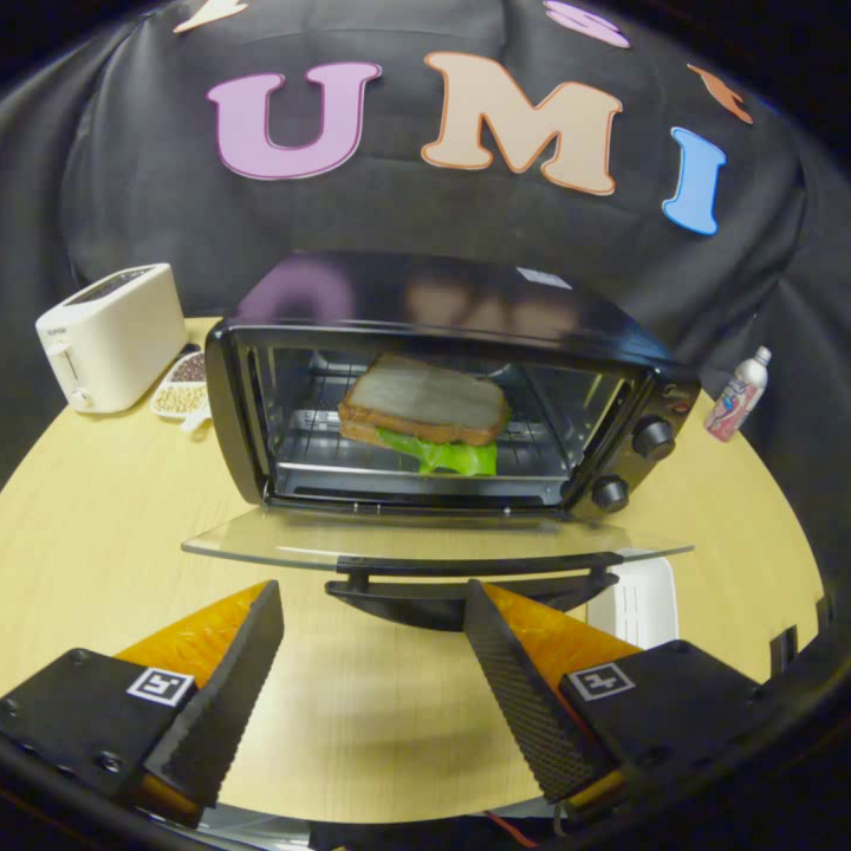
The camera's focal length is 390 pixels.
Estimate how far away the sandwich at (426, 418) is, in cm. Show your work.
Real size ≈ 12.0 cm
Edges: (345, 396), (497, 437)
Size in the image = √((497 - 345)² + (437 - 396)²) = 157 px
Depth = focal length × real size / size in the image = 390 × 12.0 / 157 = 29.8 cm
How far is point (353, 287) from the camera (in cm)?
25.8
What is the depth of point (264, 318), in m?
0.208
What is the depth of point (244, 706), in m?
0.079
